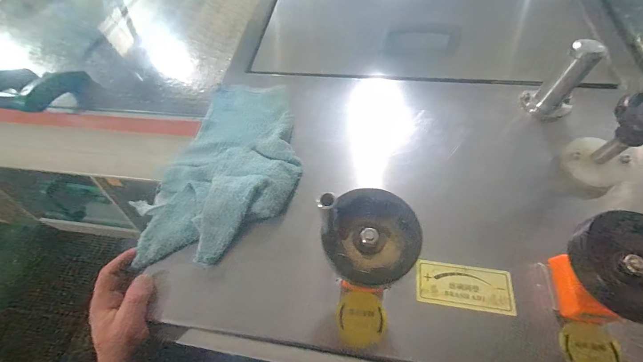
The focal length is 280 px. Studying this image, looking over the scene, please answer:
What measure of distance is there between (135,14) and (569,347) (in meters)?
1.239

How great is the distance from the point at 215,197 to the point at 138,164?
839mm

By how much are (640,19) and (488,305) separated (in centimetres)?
69.8

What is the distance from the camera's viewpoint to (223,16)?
1.035 m

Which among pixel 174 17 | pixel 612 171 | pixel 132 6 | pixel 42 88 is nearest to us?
pixel 612 171

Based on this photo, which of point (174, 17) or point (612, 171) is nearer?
point (612, 171)

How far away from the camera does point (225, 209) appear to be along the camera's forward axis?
0.371m

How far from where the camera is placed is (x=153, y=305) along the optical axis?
13.50 inches

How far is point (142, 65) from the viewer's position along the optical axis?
36.56 inches

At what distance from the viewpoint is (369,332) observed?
1.045 feet

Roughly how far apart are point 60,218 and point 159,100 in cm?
67.7

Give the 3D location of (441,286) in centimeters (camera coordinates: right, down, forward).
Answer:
(14.4, 12.7, 33.8)

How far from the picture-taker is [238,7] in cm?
107.2

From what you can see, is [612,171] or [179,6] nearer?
[612,171]

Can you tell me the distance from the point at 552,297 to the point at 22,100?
3.113ft

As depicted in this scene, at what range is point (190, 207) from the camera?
384 millimetres

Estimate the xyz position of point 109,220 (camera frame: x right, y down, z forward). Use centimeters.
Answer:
(-73.4, 13.7, 97.3)

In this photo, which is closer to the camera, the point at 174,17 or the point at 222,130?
the point at 222,130

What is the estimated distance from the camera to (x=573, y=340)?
30.4 cm

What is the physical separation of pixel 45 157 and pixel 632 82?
1.481 meters

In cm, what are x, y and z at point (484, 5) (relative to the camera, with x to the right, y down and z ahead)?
(41.2, -44.4, 71.4)

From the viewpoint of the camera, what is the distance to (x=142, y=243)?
1.213 feet

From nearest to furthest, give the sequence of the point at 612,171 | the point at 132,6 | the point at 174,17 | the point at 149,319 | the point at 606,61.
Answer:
the point at 149,319 < the point at 612,171 < the point at 606,61 < the point at 132,6 < the point at 174,17
